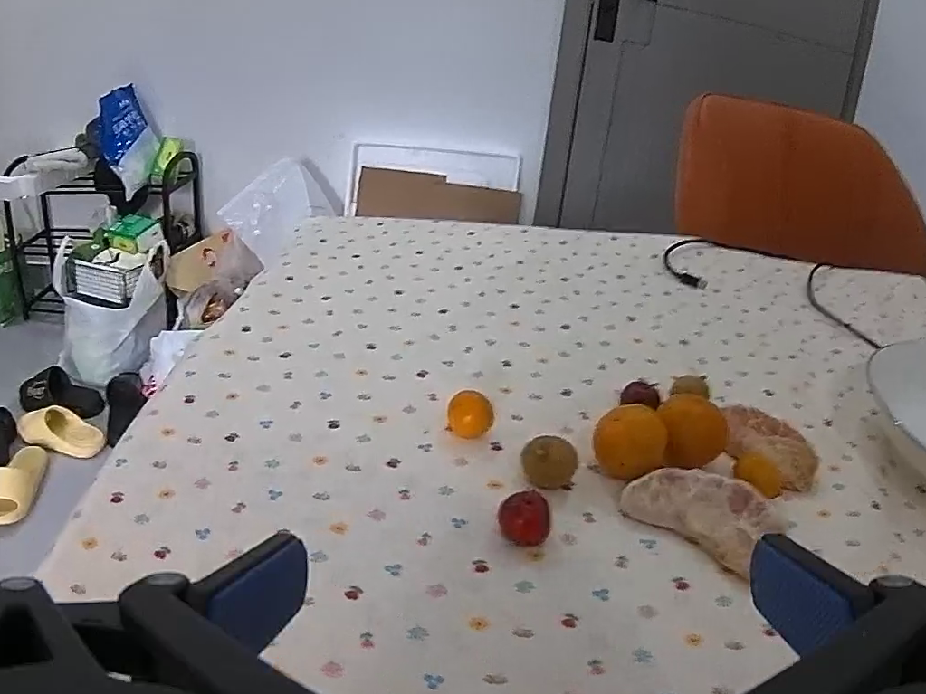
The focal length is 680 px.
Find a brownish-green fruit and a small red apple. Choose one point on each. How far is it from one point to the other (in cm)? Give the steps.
Brownish-green fruit: pixel (547, 460), depth: about 32.8 cm
Small red apple: pixel (521, 512), depth: about 29.6 cm
Offset across the image: about 2.3 cm
Depth offset = 32.8 - 29.6 = 3.2 cm
Total distance = sqrt(offset across the image^2 + depth offset^2) = sqrt(2.3^2 + 3.2^2) = 3.9 cm
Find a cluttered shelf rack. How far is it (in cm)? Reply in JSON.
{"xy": [33, 251], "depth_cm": 172.7}
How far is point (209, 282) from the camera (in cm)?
172.8
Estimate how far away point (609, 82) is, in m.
1.699
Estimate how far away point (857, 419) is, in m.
0.434
